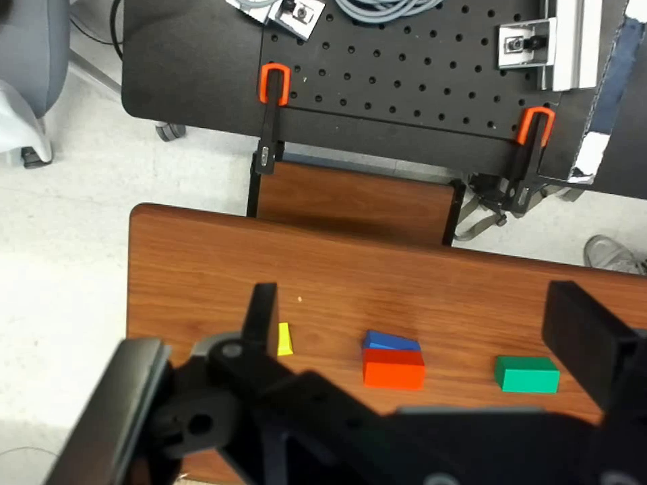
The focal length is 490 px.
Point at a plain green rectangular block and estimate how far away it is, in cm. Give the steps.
Pixel: (526, 375)
Endpoints: (494, 374), (559, 376)
Size in pixels = √((559 - 494)² + (376 - 374)²) = 65 px
True size ≈ 6.8 cm
Distance = focal length · true size / size in pixels = 490 · 6.8 / 65 = 51.3 cm
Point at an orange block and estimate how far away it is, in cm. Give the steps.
Pixel: (393, 369)
Endpoints: (362, 367), (425, 371)
Size in pixels = √((425 - 362)² + (371 - 367)²) = 63 px
True size ≈ 6.7 cm
Distance = focal length · true size / size in pixels = 490 · 6.7 / 63 = 52.1 cm
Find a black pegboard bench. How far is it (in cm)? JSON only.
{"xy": [412, 88], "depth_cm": 49.2}
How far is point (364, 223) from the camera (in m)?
1.197
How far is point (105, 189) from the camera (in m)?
1.309
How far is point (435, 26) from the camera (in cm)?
47.2
